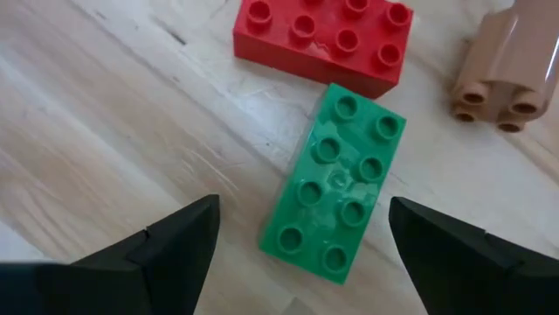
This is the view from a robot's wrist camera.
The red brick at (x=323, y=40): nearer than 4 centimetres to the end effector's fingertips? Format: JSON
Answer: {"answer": false}
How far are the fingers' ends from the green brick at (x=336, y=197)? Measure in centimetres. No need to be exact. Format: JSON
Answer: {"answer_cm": 2}
